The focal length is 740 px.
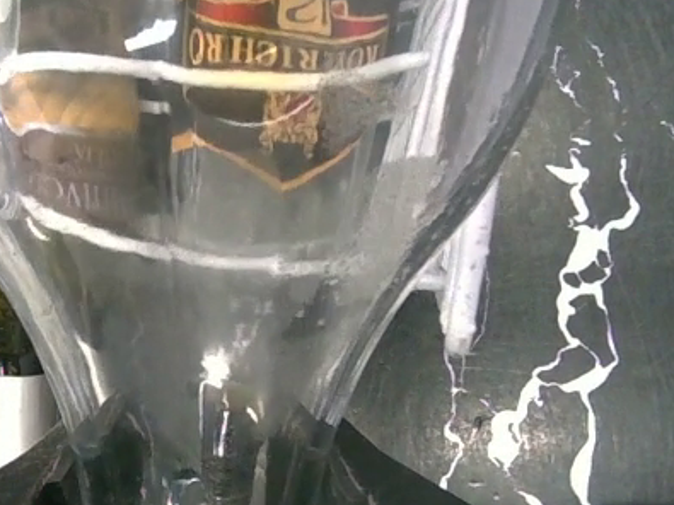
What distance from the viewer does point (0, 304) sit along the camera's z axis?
0.740 ft

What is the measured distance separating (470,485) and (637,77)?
0.495ft

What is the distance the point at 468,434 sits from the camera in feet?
0.907

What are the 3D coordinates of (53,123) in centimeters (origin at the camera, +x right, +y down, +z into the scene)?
(-3.7, -1.7, 9.4)

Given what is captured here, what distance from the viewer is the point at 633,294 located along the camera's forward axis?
10.63 inches

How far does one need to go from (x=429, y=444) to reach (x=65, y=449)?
0.642 ft

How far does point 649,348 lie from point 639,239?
0.123 feet

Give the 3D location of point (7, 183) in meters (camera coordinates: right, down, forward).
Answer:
(-0.043, -0.009, 0.093)

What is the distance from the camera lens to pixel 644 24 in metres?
0.266

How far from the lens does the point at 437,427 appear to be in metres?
0.277

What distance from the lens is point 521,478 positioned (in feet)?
0.905

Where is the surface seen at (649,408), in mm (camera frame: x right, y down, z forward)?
(106, 55, 271)

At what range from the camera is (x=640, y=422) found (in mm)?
272

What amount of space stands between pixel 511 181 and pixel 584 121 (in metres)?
0.030

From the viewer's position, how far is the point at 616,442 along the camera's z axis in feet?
0.895

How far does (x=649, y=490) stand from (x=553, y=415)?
41 millimetres

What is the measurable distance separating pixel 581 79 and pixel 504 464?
5.36 inches

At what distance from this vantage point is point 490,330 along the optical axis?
0.899 ft
